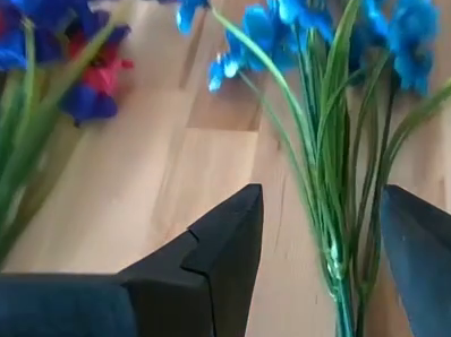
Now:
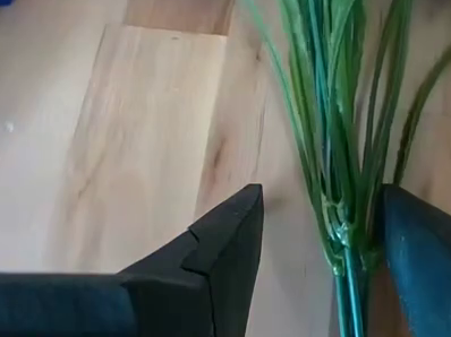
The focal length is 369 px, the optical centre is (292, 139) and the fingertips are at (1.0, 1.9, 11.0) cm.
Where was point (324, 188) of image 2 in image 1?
[324, 231]
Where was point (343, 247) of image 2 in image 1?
[342, 279]
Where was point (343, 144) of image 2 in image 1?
[335, 189]
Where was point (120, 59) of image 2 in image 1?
[185, 150]
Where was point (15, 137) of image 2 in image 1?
[116, 207]
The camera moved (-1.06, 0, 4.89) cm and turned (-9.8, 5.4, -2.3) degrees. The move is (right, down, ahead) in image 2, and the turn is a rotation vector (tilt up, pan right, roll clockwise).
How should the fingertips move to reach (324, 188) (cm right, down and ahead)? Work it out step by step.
Match in image 1: (324, 231)
Lens distortion: small
Without the rotation = (324, 231) rotated by (9.8, -5.4, 2.3) degrees = (286, 166)
Shift in x = 286 - 324 = -38 px
Pixels from centre = 286 - 292 = -6 px
Depth = (focal length × move right - pixels from centre × move ahead) / shift = (369 × (-1.06) - (-6) × 4.89) / (-38) = (-391.14 - (-29.34)) / (-38) = -361.8 / (-38) = 9.5 cm
Right of the camera = (x - centre x) × depth / focal length = (324 - 292) × 9.5 / 369 = 0.8 cm
Down from the camera = (y - centre y) × depth / focal length = (188 - 139) × 9.5 / 369 = 1.3 cm
From the fingertips = (right, down, depth) - fingertips = (0.8, 1.3, 9.5) - (1.0, 1.9, 11.0) = (-0.2, -0.6, -1.5) cm
Between the fingers? maybe
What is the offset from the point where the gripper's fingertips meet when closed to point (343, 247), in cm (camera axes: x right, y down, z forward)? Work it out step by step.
Match in image 1: (342, 279)
Lens distortion: small
Without the rotation = (342, 279) rotated by (9.8, -5.4, 2.3) degrees = (301, 211)
Shift in x = 301 - 343 = -42 px
Pixels from centre = 301 - 292 = 9 px
Depth = (focal length × move right - pixels from centre × move ahead) / shift = (369 × (-1.06) - 9 × 4.89) / (-42) = (-391.14 - 44.01) / (-42) = -435.15 / (-42) = 10.4 cm
Right of the camera = (x - centre x) × depth / focal length = (343 - 292) × 10.4 / 369 = 1.4 cm
Down from the camera = (y - centre y) × depth / focal length = (247 - 139) × 10.4 / 369 = 3.0 cm
From the fingertips = (right, down, depth) - fingertips = (1.4, 3.0, 10.4) - (1.0, 1.9, 11.0) = (0.4, 1.1, -0.6) cm
Between the fingers? yes
